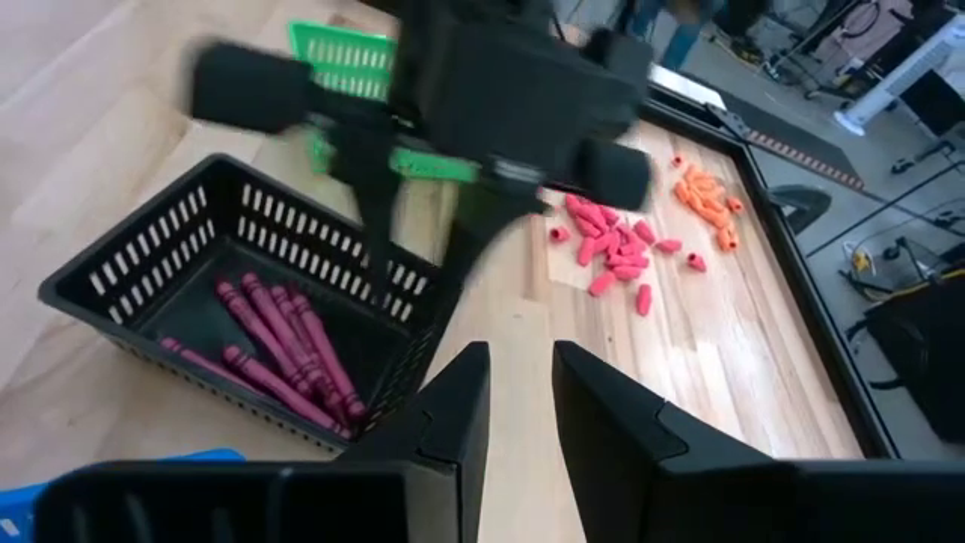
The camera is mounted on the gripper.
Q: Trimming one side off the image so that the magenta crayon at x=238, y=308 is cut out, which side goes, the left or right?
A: left
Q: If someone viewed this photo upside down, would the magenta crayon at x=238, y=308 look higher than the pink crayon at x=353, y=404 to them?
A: no
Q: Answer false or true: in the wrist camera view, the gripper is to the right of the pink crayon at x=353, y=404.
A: true
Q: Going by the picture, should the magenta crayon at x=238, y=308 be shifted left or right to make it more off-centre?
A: left
